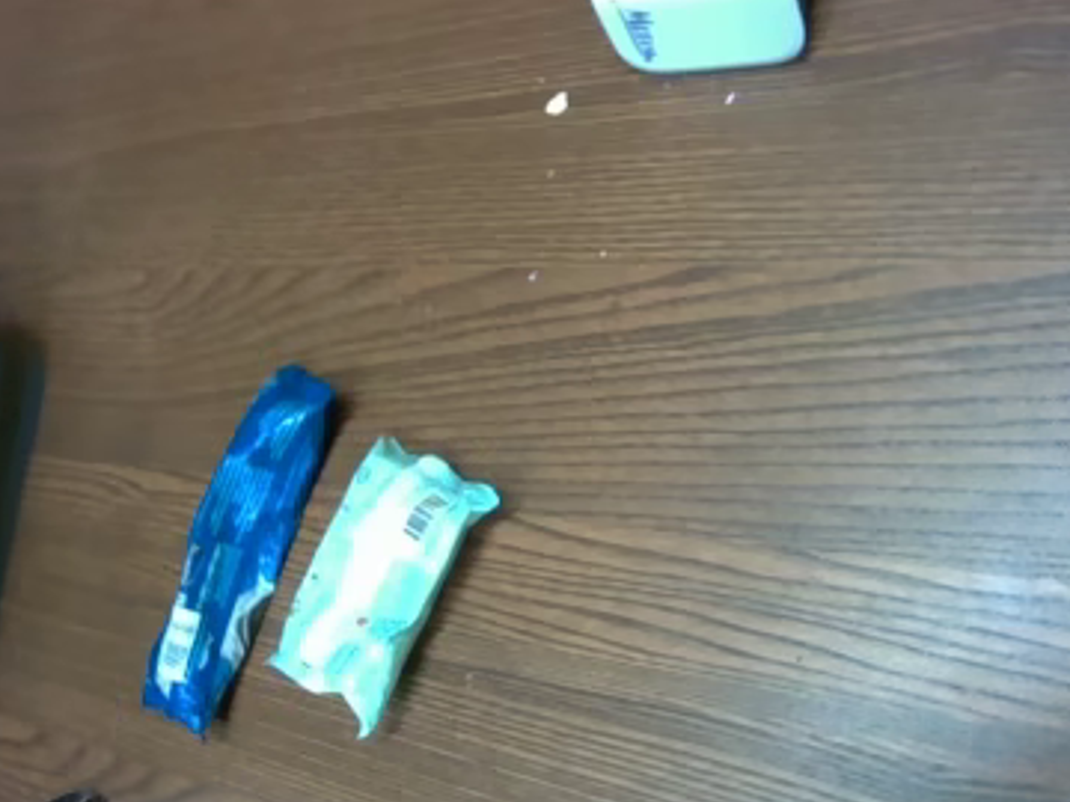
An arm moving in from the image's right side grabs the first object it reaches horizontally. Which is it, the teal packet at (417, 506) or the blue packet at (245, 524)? The teal packet
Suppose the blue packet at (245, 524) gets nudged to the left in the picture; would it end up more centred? No
